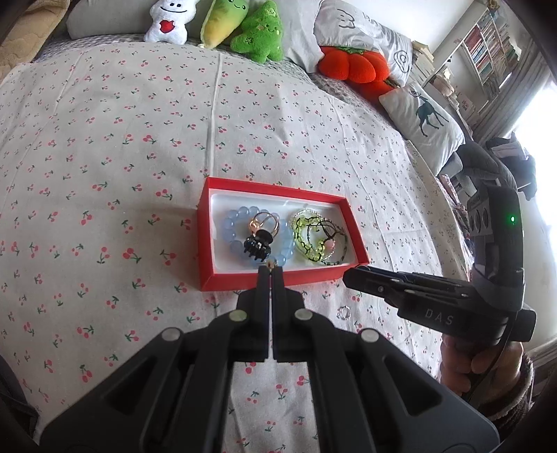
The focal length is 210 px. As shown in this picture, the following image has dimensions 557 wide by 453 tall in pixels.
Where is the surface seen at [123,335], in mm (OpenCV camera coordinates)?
(-123, 97, 130)

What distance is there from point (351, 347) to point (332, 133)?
17.75 inches

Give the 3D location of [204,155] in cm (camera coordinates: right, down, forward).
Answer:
(-8.3, -8.3, 25.7)

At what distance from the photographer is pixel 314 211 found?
25.3 cm

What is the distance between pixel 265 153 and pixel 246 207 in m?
0.129

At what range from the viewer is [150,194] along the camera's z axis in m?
0.202

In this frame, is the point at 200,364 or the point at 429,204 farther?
the point at 429,204

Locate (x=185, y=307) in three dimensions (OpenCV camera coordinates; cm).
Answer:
(-7.5, 7.8, 17.0)

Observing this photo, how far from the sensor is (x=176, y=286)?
175 mm

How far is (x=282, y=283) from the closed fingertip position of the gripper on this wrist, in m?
0.029

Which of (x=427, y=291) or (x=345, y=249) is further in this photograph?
(x=345, y=249)

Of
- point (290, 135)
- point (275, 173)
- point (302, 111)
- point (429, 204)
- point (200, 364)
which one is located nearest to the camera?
point (200, 364)

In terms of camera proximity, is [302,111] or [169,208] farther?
[302,111]

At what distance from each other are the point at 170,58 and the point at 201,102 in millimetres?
128

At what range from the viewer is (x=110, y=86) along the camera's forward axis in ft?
0.735

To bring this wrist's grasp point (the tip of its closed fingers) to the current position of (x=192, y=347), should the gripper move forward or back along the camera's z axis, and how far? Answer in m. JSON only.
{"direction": "back", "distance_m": 0.067}

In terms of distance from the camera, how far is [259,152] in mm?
297

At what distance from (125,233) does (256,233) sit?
0.418ft

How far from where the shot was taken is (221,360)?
0.179 ft

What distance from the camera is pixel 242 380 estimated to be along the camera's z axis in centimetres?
15.5

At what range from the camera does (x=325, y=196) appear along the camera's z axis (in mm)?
250

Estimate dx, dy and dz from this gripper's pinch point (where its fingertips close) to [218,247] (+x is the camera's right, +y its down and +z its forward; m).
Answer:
(-0.042, -0.012, 0.044)

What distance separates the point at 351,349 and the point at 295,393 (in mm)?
163

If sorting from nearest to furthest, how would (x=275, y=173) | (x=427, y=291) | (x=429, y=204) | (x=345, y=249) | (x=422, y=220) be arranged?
(x=427, y=291), (x=345, y=249), (x=275, y=173), (x=422, y=220), (x=429, y=204)

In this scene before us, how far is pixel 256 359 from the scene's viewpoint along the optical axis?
6.5cm

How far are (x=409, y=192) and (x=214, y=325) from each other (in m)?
0.601

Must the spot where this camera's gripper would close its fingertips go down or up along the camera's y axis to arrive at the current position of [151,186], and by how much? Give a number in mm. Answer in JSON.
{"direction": "up", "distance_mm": 71}
